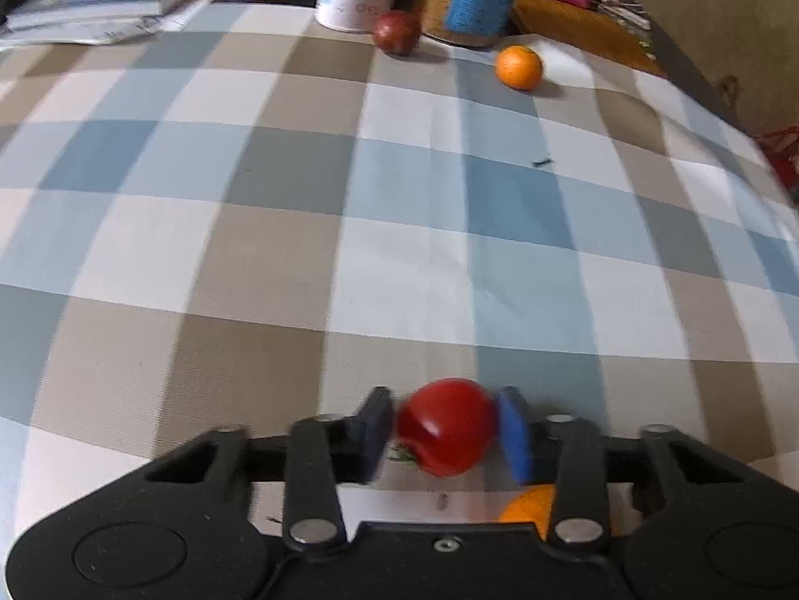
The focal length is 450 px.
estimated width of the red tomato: 1.3 inches
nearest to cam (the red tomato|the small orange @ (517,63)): the red tomato
